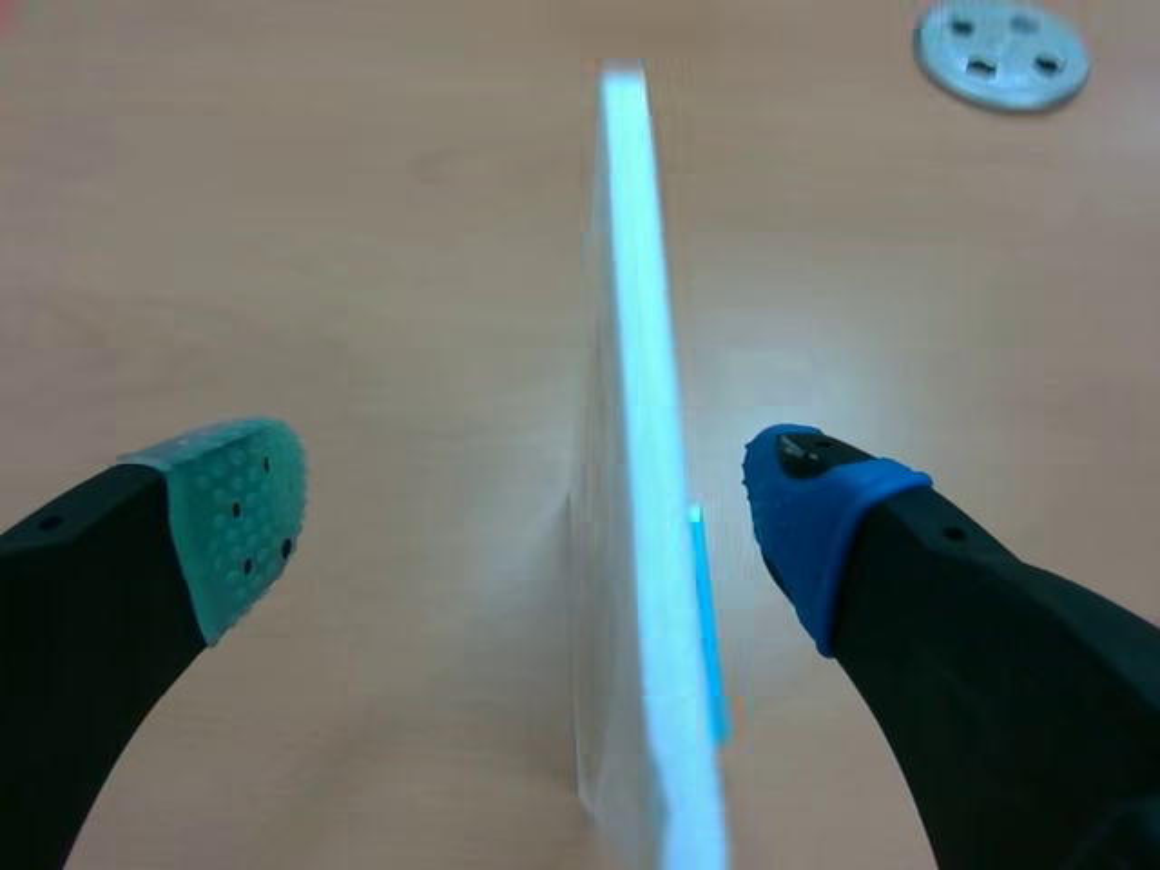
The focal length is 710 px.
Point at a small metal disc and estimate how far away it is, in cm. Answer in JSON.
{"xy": [1001, 49], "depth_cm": 34.8}
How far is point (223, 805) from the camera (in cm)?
19.1
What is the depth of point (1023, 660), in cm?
7.1
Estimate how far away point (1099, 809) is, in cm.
6.2
